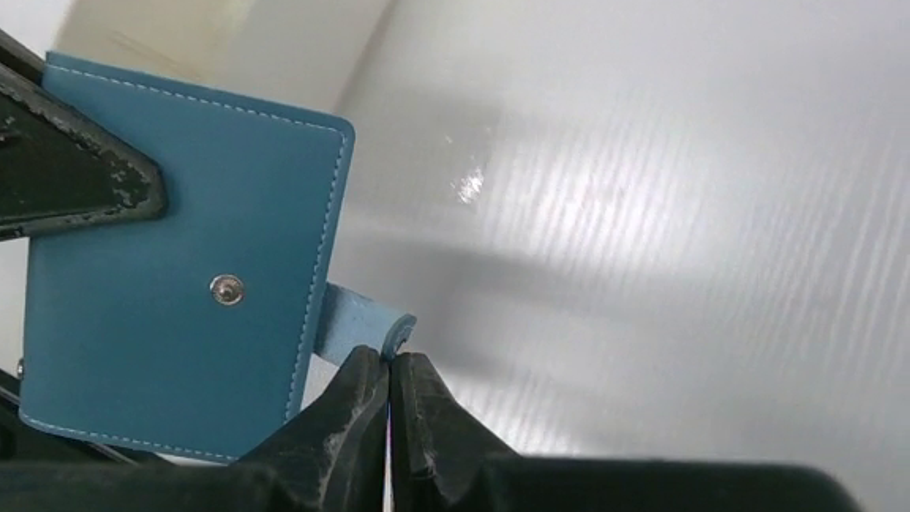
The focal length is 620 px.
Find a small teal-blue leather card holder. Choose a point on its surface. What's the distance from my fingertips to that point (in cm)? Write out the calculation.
Where the fingertips would meet: pixel (391, 368), depth ≈ 14.9 cm
Small teal-blue leather card holder: pixel (139, 362), depth ≈ 16.4 cm
Ahead = object depth - fingertip depth = 16.4 - 14.9 = 1.5 cm
Right of the fingertips ≈ -6.7 cm
Down from the fingertips ≈ 0.0 cm
Distance = √(ahead² + right² + down²) = √(1.5² + (-6.7)² + 0.0²) = 6.9 cm
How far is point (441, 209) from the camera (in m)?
0.277
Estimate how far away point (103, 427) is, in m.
0.165
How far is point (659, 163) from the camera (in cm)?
24.4
